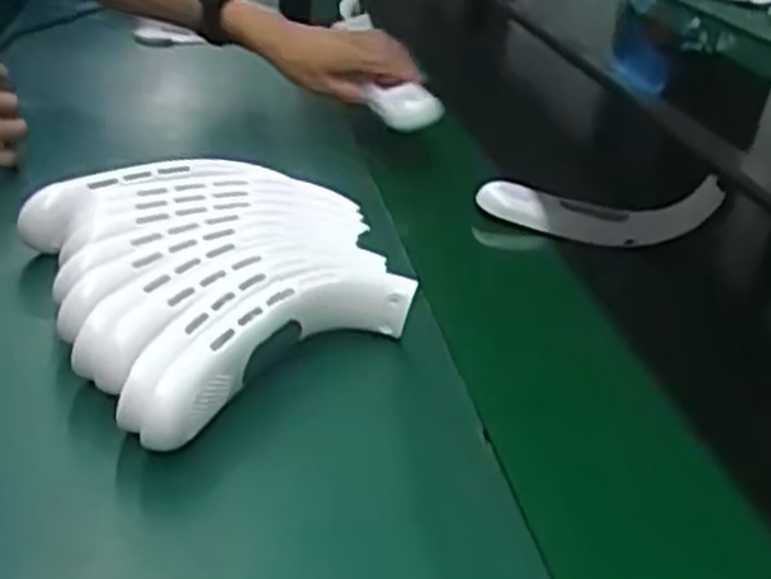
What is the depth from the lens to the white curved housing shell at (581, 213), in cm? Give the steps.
Edge pixels: (476, 204), (725, 196)
Actual size parallel to the image plane: about 21.9 cm
Size in the image = sqrt((725 - 476)^2 + (204 - 196)^2) = 249 px
Focal length: about 920 px
Distance from the camera = focal length * actual size / size in the image = 920 * 21.9 / 249 = 80.9 cm
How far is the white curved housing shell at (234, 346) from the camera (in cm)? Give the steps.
Edge pixels: (143, 421), (416, 283)
Actual size parallel to the image plane: about 17.6 cm
Size in the image = sqrt((416 - 143)^2 + (421 - 283)^2) = 306 px
Distance from the camera = focal length * actual size / size in the image = 920 * 17.6 / 306 = 52.9 cm
